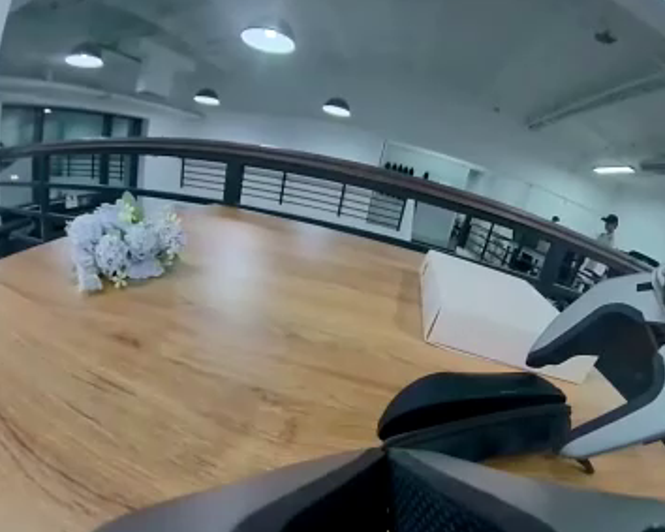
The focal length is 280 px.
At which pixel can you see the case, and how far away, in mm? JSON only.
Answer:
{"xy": [476, 410], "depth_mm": 149}

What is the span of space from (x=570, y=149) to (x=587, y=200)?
1.073 m

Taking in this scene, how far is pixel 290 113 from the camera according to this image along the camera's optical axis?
5.300m

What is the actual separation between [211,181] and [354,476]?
6443 mm

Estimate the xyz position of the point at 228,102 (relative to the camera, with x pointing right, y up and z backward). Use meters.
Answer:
(-2.083, 3.203, -5.307)

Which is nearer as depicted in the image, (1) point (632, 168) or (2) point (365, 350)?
(2) point (365, 350)

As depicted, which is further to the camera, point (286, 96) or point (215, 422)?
point (286, 96)

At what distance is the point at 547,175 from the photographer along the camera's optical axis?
4635 mm

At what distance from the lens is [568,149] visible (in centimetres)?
417.2

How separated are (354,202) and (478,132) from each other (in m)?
2.705

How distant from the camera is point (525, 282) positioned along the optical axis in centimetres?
52.0

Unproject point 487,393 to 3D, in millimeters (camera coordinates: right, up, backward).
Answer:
(98, -81, -152)

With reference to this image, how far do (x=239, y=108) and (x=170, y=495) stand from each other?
252.91 inches

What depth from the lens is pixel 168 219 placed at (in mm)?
370

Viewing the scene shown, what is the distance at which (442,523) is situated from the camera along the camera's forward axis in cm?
5.7

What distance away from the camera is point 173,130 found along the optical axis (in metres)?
5.476

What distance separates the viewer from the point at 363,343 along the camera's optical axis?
0.308 m
